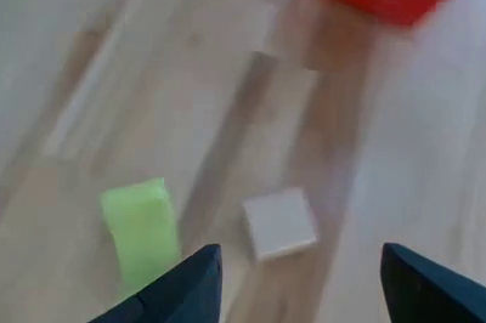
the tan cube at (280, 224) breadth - 34 millimeters
